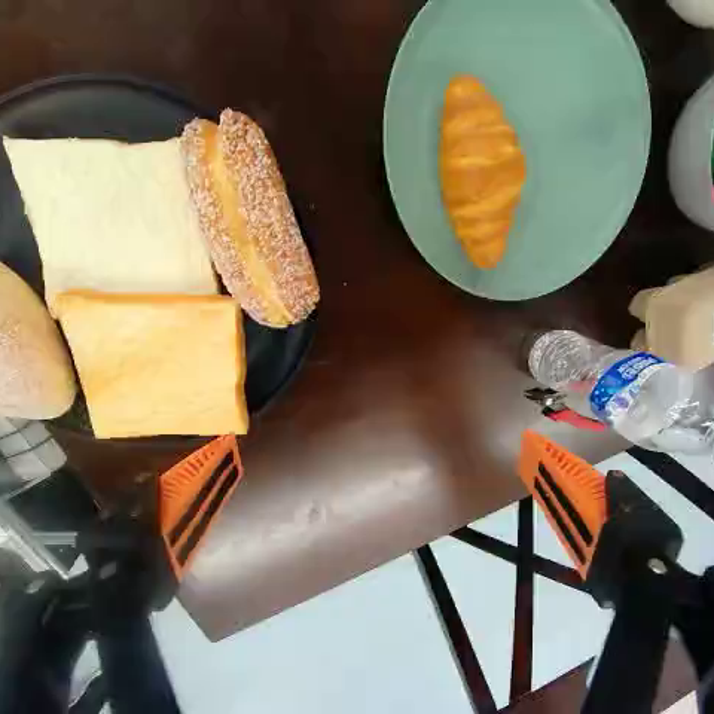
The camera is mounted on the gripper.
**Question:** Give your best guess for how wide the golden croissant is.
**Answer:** 0.065 m

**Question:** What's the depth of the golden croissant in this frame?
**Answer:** 0.266 m

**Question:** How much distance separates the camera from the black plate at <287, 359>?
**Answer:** 0.301 m

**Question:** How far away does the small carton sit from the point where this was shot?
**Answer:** 0.338 m

